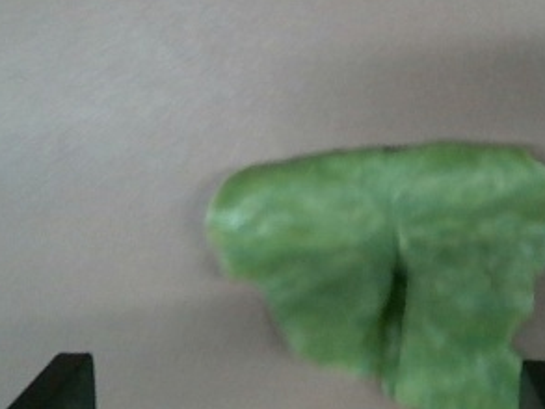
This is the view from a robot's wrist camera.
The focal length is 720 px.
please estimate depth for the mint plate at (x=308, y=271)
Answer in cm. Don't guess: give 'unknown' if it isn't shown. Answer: unknown
